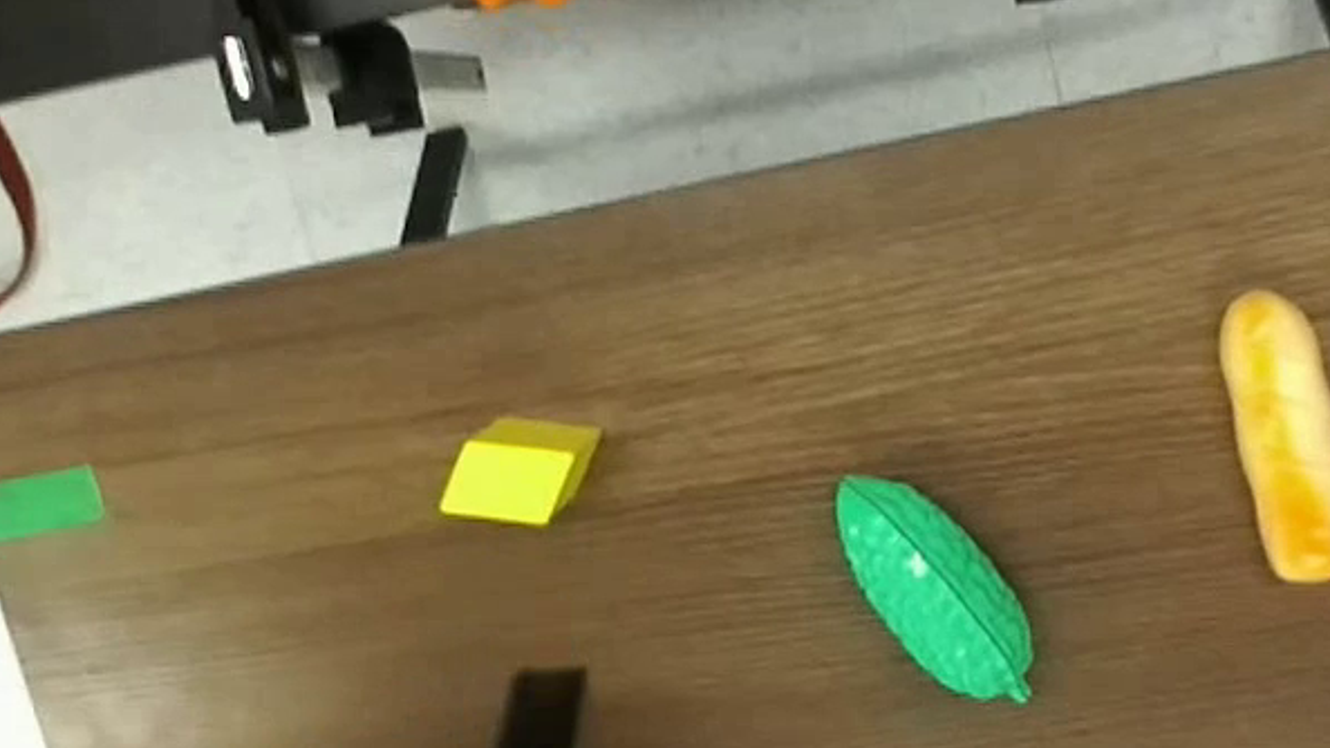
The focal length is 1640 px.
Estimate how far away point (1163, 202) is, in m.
0.55
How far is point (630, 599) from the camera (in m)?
0.62
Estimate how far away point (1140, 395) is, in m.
0.57
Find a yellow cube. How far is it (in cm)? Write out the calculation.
Location: (527, 460)
Endpoints: (456, 463), (582, 478)
Size in the image = √((582 − 456)² + (478 − 463)²) = 127 px
Real size ≈ 4.9 cm
Distance = focal length × real size / size in the image = 1640 × 4.9 / 127 = 63.3 cm
